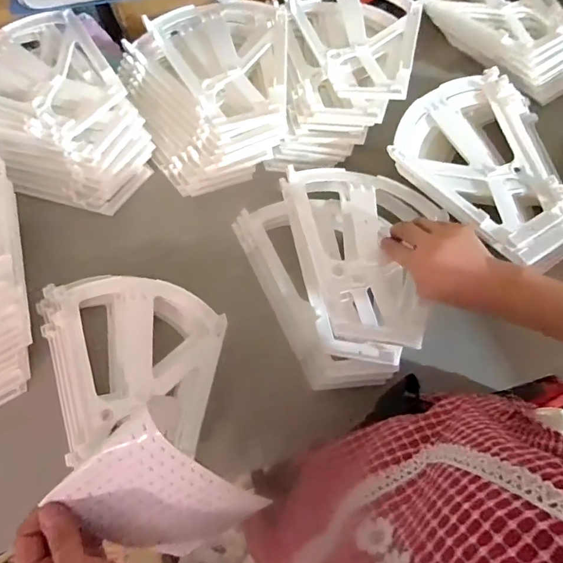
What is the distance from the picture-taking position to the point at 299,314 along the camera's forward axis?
20.70 inches

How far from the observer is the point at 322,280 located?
0.479m

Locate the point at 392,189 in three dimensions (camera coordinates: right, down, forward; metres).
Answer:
(0.152, -0.131, 0.548)

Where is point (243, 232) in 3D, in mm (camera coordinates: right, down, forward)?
(-55, -75, 568)

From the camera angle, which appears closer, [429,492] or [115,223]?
[429,492]

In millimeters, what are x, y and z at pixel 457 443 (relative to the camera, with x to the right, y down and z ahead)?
(130, 117, 313)

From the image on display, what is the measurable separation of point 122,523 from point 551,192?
608mm

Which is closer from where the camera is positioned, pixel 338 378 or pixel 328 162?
pixel 338 378

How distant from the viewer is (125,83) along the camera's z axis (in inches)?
23.75

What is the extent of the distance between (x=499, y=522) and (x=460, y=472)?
0.150ft

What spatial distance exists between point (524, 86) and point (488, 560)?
0.689m

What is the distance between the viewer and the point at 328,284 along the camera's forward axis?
47.7cm

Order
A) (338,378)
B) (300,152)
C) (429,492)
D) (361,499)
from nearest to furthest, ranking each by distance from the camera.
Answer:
(429,492), (361,499), (338,378), (300,152)

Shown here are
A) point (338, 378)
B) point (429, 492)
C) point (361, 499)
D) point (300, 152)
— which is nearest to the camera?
point (429, 492)

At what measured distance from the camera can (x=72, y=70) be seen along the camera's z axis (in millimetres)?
567

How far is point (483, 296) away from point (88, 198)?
542 millimetres

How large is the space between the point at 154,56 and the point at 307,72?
24.1 cm

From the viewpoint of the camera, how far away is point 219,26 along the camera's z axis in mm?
589

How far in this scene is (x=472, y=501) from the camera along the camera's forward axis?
0.258 m

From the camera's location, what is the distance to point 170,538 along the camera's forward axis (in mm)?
400

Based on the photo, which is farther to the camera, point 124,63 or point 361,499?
point 124,63

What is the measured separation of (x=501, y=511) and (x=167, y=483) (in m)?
0.253

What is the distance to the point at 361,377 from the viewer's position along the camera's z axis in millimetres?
516
